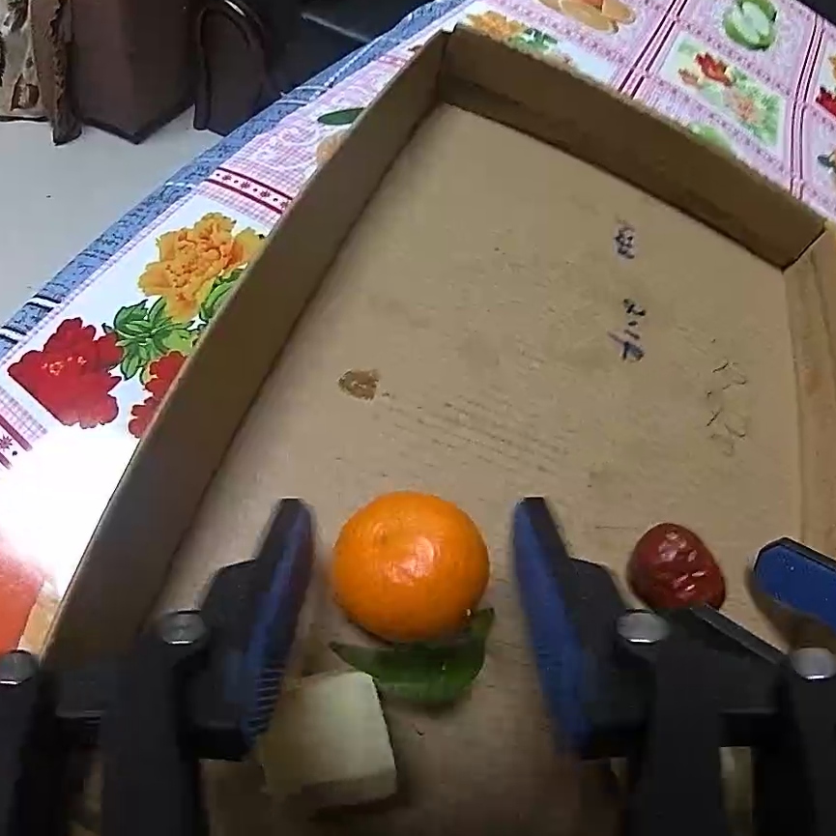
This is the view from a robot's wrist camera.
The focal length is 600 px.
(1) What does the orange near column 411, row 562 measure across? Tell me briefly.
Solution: I'd say 3.2 cm.
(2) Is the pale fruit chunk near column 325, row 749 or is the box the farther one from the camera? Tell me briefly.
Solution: The box is more distant.
